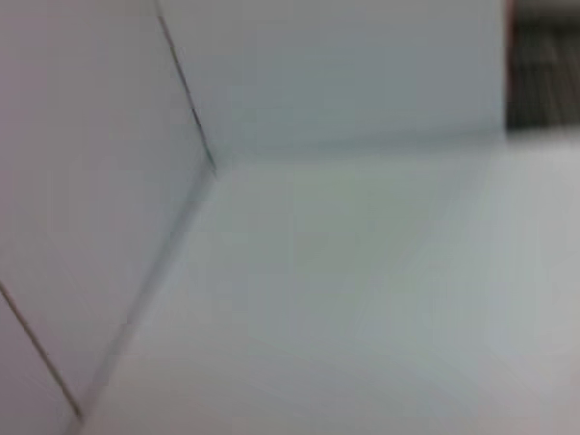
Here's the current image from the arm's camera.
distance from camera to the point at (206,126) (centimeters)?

84.6 centimeters

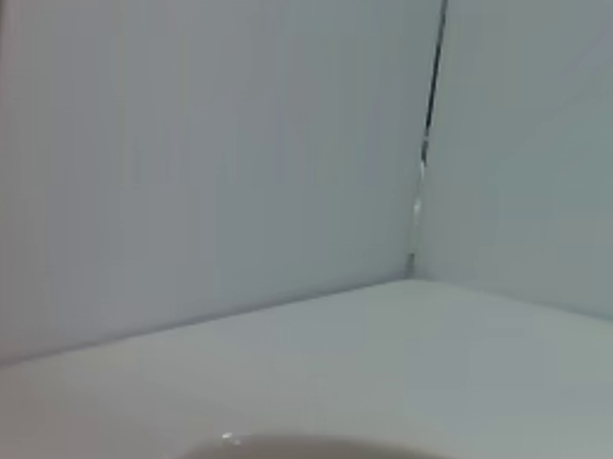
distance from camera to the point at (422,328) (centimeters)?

86.8 centimeters

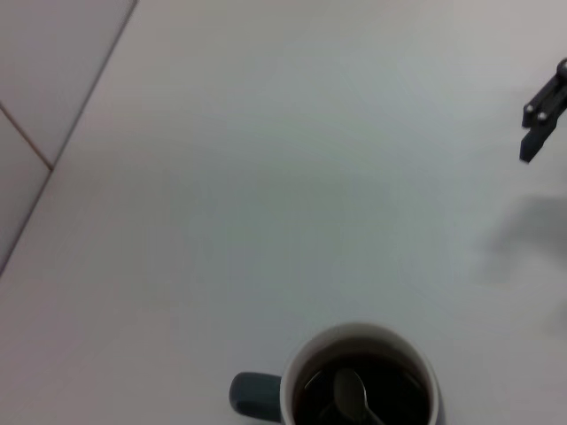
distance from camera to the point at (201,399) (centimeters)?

38.7 centimeters

